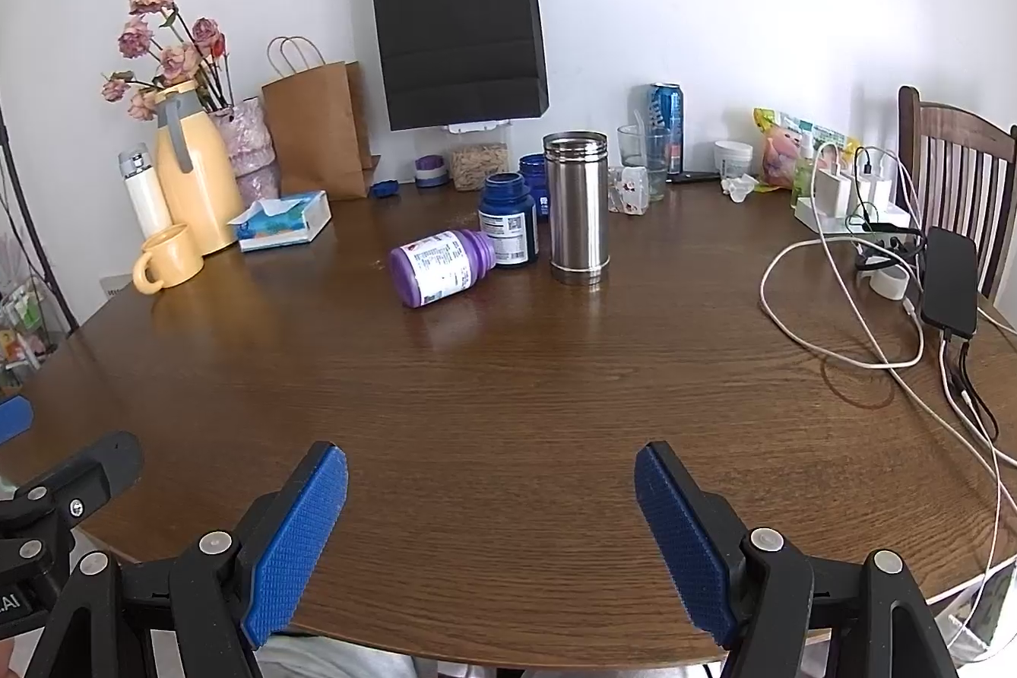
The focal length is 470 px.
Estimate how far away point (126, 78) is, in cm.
64.1
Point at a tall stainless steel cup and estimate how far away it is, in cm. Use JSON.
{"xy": [576, 156], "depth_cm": 41.1}
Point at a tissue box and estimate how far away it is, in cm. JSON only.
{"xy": [298, 217], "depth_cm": 64.2}
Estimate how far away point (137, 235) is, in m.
1.041
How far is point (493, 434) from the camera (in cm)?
32.2
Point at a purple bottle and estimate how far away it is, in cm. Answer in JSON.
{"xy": [429, 269], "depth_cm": 44.1}
